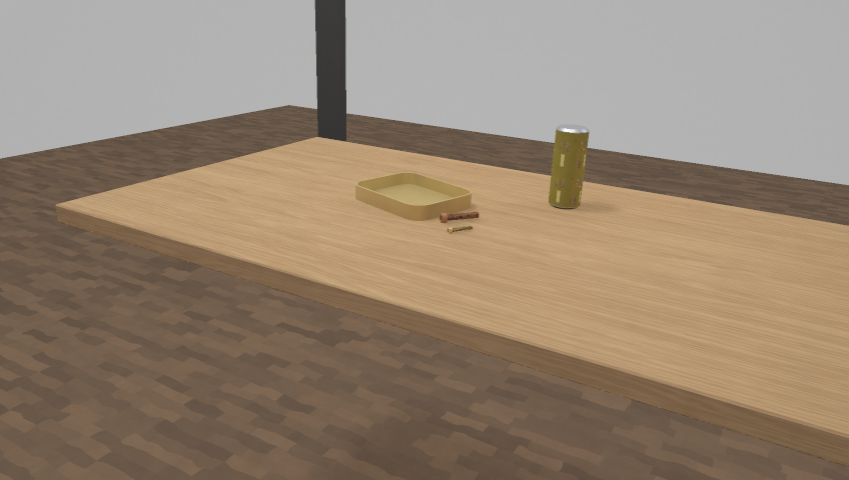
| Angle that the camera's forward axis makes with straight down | 69° |
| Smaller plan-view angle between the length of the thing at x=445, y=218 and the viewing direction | 68° |
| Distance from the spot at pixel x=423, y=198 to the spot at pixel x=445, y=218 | 12.3 cm |
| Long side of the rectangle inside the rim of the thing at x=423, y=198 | 16.3 cm |
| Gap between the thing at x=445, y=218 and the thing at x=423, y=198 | 1.5 cm |
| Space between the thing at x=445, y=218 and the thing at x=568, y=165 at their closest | 15.0 cm |
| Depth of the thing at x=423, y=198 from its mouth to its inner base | 2.1 cm |
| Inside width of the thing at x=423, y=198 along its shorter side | 13.0 cm |
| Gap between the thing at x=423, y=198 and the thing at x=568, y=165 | 13.4 cm |
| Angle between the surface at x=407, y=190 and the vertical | 90° |
